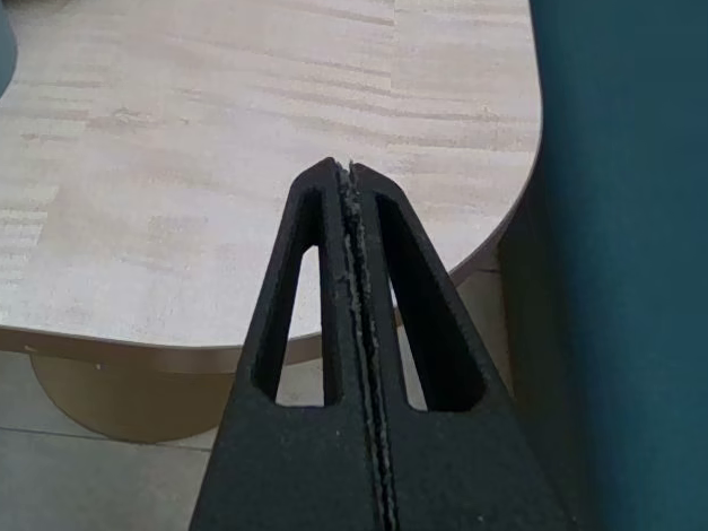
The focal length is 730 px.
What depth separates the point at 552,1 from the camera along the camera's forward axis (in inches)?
34.50

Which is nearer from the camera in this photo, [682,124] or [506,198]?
[506,198]

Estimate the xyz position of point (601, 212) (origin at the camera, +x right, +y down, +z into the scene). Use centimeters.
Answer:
(23.0, -5.1, 70.7)

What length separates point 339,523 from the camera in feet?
0.230

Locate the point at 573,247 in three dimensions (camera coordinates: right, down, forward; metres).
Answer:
(0.203, -0.018, 0.706)

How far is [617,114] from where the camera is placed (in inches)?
30.61

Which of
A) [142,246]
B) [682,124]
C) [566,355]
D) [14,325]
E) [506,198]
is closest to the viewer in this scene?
[14,325]

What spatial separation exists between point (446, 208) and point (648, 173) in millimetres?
510

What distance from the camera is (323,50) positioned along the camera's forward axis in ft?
1.116

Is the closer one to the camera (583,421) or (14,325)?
(14,325)

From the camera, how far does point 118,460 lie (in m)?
0.858

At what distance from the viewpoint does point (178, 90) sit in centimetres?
31.6

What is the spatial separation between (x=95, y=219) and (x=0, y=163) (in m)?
0.053

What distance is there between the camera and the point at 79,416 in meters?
0.880

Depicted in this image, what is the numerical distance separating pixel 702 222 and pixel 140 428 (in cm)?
65.3

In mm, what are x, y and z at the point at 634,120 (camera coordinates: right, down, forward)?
(287, -152, 774)

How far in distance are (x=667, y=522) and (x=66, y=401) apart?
66.6cm

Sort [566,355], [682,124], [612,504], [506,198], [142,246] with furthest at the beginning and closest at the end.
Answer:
[682,124], [566,355], [612,504], [506,198], [142,246]

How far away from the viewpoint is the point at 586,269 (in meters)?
0.687

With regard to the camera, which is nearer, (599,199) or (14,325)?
(14,325)

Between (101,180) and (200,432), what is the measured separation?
0.668 metres

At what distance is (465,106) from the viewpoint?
328 mm

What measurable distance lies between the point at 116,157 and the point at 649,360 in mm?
490
